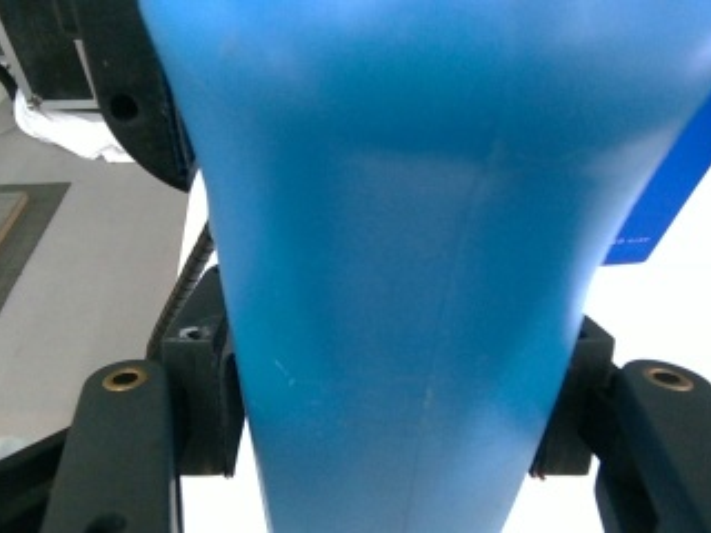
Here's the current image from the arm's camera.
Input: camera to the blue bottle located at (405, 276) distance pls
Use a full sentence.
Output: Along the camera's viewing axis, the blue bottle located at (405, 276) is 0.051 m out.
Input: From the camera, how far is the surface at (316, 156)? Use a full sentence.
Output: The distance from the camera to the surface at (316, 156) is 0.043 m.
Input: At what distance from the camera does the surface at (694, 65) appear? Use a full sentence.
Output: In this image, the depth of the surface at (694, 65) is roughly 0.042 m.
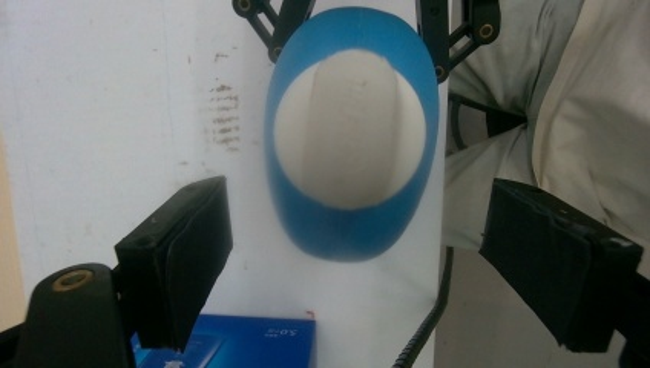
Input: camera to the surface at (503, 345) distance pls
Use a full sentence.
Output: Along the camera's viewing axis, the surface at (503, 345) is 1.050 m out.
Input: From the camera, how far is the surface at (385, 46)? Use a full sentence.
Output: The distance from the camera to the surface at (385, 46) is 0.088 m.
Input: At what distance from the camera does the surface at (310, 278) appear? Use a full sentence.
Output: In this image, the depth of the surface at (310, 278) is roughly 0.384 m.
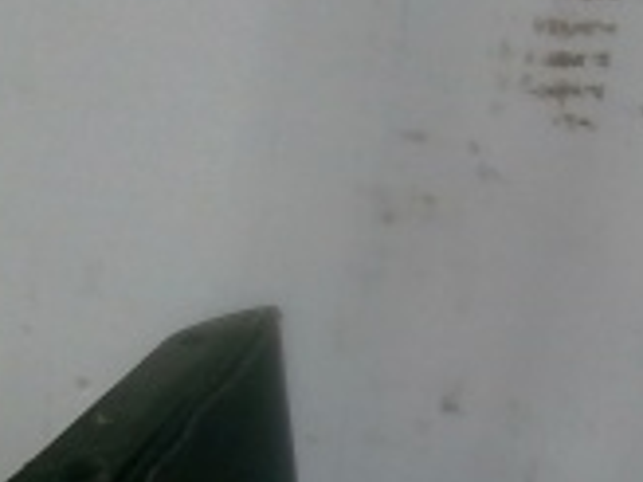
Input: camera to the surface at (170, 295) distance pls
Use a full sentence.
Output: Along the camera's viewing axis, the surface at (170, 295) is 0.360 m out.
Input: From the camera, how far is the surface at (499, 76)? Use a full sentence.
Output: The distance from the camera to the surface at (499, 76) is 0.309 m.
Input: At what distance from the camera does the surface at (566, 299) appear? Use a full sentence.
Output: In this image, the depth of the surface at (566, 299) is roughly 0.305 m.
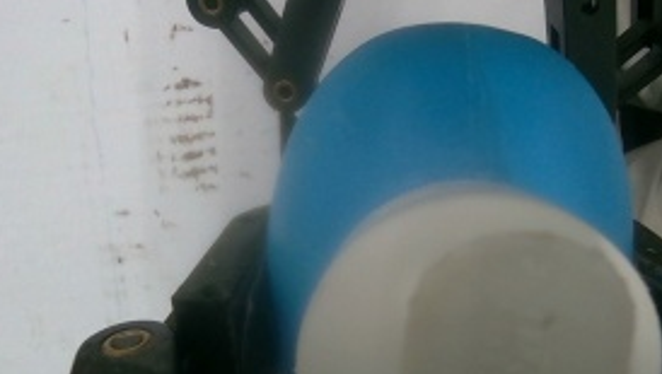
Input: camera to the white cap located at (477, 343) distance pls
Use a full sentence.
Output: Along the camera's viewing axis, the white cap located at (477, 343) is 0.059 m out.
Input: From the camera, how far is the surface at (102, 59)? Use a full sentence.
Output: The distance from the camera to the surface at (102, 59) is 0.353 m.
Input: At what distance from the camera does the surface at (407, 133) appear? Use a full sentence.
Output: In this image, the depth of the surface at (407, 133) is roughly 0.076 m.
